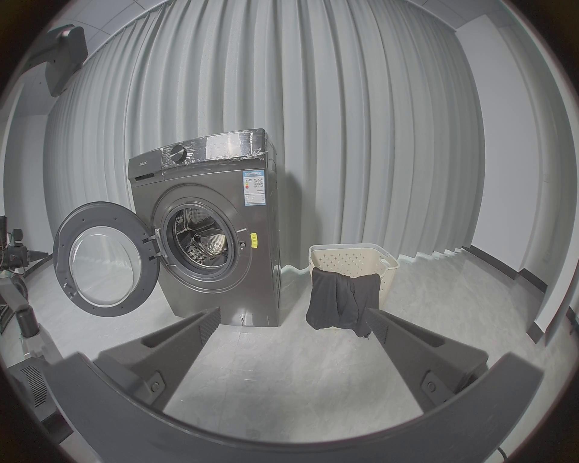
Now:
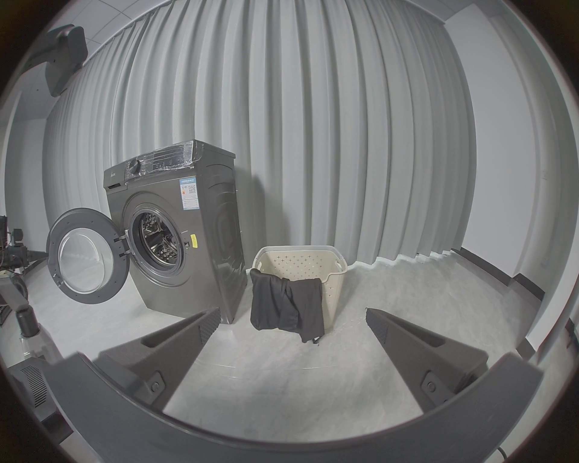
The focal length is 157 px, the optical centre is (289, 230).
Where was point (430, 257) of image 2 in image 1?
[444, 254]
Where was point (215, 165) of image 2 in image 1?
[271, 160]
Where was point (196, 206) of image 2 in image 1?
[262, 202]
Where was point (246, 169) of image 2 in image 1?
[281, 166]
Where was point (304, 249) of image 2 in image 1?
[349, 247]
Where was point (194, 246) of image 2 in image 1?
[254, 246]
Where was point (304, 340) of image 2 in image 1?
[359, 335]
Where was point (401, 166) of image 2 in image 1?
[424, 169]
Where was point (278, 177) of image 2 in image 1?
[313, 176]
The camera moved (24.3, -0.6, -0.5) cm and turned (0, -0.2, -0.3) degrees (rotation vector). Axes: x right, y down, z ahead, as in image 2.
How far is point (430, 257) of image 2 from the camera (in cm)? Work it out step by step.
In image 1: (444, 254)
Lens distortion: too large to triangulate
Depth by eye: about 124.7 cm
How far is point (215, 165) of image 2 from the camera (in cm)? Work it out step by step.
In image 1: (271, 160)
Lens distortion: too large to triangulate
Depth by eye: about 59.5 cm
